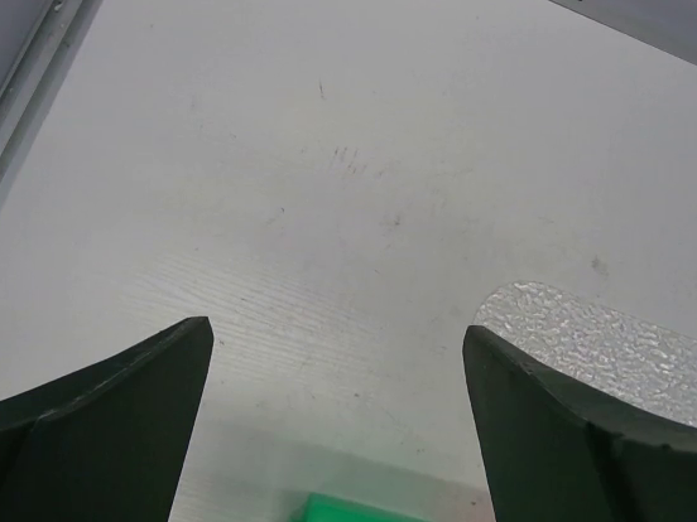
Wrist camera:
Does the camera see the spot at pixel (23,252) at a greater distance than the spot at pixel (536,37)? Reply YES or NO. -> NO
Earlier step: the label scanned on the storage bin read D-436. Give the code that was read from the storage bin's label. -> D-436
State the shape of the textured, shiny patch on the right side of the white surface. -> It is a long strip with a rounded end.
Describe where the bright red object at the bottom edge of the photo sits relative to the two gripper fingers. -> The bright object at the bottom edge is green, not red, and it sits between the two fingers.
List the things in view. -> A scuffed white surface, two dark gripper fingers, a green object, a textured shiny strip, and a metallic-looking edge at the upper left are in view.
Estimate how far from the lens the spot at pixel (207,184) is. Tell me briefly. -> About 0.397 m.
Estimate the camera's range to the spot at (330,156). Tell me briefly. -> About 0.423 m from the camera.
